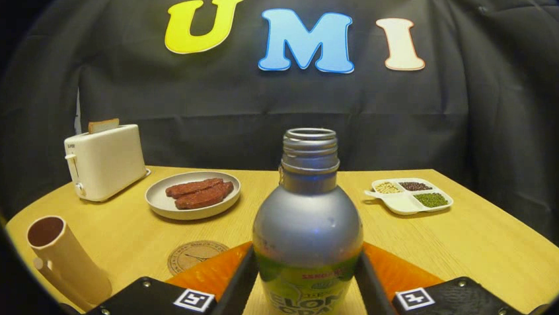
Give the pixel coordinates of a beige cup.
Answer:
[67,267]

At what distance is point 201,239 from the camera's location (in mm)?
267

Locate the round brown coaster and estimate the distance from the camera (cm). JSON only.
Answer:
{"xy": [195, 255], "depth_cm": 22.5}

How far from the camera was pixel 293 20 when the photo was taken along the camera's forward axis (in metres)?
0.632

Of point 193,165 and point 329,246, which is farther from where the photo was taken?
point 193,165

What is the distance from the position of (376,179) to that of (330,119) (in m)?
0.290

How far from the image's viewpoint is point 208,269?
0.341 feet

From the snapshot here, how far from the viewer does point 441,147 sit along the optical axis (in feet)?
2.168

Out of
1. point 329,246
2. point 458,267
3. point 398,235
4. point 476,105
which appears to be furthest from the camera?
point 476,105

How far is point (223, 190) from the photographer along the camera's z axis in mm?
404

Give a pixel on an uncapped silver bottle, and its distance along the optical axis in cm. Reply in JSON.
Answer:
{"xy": [307, 224], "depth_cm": 9.6}

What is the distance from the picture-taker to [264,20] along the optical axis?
63.5 cm

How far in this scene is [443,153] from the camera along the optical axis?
662 millimetres

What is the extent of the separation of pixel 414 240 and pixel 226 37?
0.846 metres

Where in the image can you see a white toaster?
[104,161]

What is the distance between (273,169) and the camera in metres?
0.736

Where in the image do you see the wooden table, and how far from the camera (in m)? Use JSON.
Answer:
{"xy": [473, 243], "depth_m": 0.199}

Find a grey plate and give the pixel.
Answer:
[156, 204]

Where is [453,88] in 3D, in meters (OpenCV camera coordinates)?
(0.681, -0.326, 0.615)

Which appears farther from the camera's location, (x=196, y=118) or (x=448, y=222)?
(x=196, y=118)

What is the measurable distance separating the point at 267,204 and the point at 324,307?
0.091 meters

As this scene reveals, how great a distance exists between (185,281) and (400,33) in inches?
38.20

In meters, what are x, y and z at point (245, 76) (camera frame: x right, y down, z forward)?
(-0.121, -0.311, 0.680)
